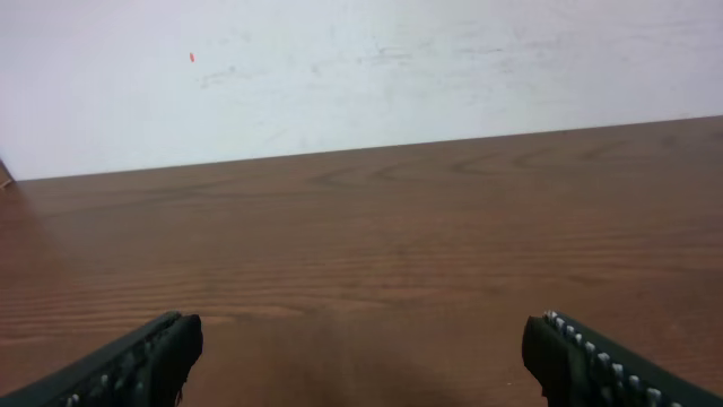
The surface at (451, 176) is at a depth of 0.510 metres.
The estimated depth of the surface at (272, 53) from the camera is 0.534 metres.
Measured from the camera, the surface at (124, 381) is 0.065 metres away.
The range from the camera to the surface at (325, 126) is 0.595 metres.
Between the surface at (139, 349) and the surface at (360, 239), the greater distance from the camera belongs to the surface at (360, 239).
